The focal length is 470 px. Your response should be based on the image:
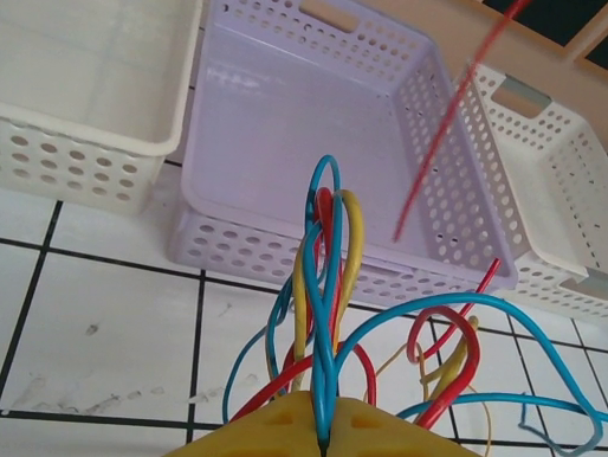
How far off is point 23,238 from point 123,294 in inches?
2.71

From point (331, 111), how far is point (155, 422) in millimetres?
361

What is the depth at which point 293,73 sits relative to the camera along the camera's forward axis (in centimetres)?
51.9

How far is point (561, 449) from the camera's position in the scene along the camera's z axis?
367 mm

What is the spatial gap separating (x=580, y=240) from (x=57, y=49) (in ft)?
1.945

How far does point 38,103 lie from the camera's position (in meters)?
0.350

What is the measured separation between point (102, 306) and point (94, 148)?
0.309ft

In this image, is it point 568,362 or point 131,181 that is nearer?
point 131,181

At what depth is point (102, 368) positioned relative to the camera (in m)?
0.264

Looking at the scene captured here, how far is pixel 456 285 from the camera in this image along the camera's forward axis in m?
0.349

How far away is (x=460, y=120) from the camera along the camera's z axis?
1.495 ft

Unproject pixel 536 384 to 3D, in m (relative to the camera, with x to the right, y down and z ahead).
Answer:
(0.210, 0.140, 0.410)

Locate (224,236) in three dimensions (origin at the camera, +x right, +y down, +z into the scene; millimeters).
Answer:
(-49, 5, 289)

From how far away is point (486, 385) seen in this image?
0.382m

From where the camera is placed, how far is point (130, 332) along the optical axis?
11.16 inches

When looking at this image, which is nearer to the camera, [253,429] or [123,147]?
[253,429]

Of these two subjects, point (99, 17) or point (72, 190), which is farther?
point (99, 17)

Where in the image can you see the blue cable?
(322,320)
